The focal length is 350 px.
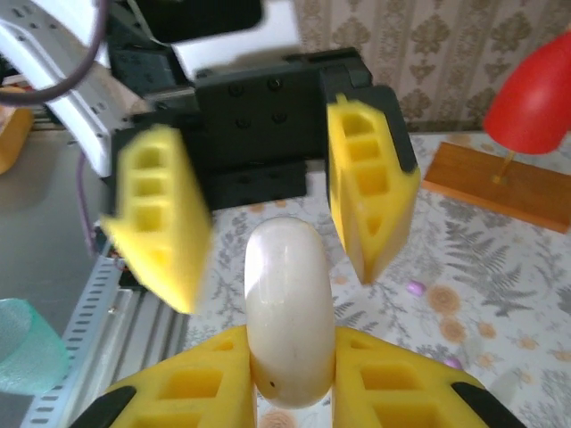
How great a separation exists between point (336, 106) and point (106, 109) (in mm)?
348

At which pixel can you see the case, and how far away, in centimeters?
(287,308), 7.2 centimeters

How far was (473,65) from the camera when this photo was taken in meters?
0.661

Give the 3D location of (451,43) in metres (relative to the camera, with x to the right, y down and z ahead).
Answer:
(0.300, -0.313, 0.632)

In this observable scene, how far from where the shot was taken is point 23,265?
19.87 inches

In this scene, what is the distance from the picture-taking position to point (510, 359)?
385 mm

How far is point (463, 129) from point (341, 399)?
2.694 ft

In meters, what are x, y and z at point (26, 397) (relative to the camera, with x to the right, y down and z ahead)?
(-0.290, 0.203, 0.382)

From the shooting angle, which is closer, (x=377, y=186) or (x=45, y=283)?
(x=377, y=186)

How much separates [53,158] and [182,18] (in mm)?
711

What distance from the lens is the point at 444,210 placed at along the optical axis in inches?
21.28

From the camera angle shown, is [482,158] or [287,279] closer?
[287,279]

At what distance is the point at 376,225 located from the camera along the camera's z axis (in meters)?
0.109

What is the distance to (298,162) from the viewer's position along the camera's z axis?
16.6 centimetres

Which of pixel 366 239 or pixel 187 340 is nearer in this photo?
pixel 366 239

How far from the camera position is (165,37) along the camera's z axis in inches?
4.65

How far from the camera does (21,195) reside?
0.609 m

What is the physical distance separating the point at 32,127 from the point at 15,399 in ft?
1.993
